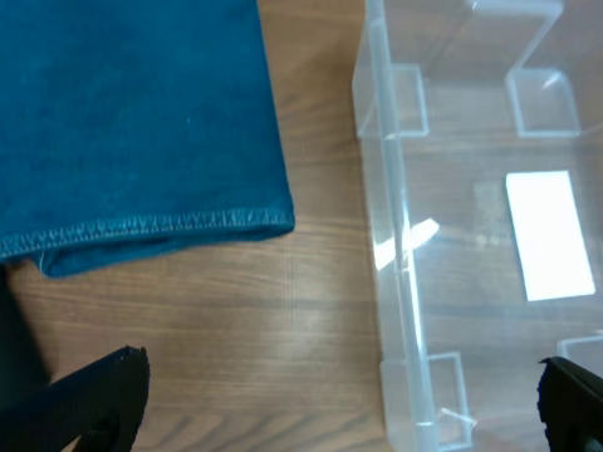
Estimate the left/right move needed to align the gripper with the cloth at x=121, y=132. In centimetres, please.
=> Left 16.2 centimetres
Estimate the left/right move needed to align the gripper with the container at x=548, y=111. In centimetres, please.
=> Right 22.0 centimetres
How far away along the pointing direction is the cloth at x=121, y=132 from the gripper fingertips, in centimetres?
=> About 22.6 centimetres
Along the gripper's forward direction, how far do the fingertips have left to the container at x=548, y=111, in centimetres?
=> About 37.3 centimetres
